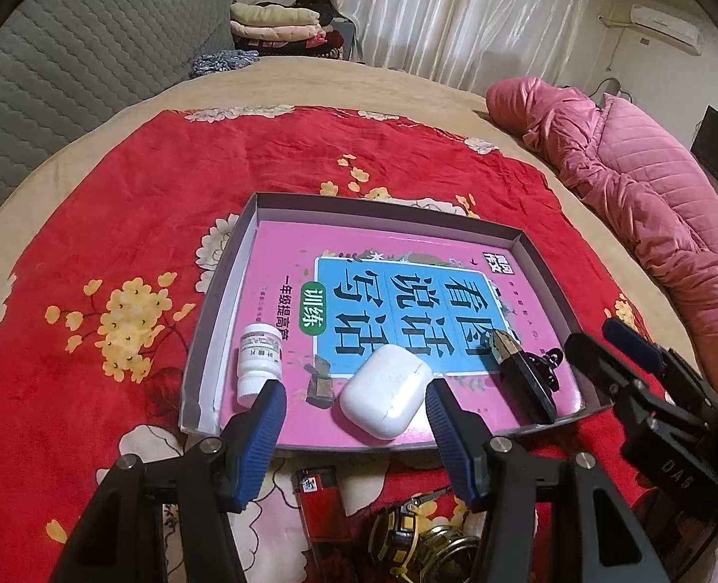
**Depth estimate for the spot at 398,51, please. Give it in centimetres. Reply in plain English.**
Depth: 198.4 cm.

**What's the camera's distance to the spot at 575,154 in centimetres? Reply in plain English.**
I'd say 60.9 cm.

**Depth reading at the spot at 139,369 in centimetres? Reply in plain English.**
The camera is 17.0 cm from the spot at 139,369.

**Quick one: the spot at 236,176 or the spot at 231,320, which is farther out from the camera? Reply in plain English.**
The spot at 236,176 is the farther one.

